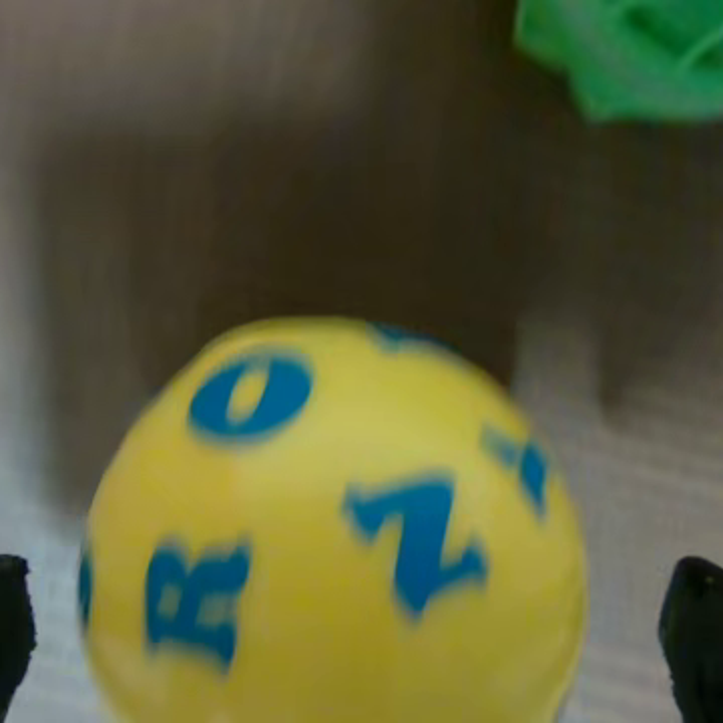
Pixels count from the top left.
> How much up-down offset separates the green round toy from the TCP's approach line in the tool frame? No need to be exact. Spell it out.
Up: seven centimetres.
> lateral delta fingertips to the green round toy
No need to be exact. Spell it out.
Right: four centimetres.
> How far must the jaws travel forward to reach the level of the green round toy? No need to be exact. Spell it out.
Two centimetres.
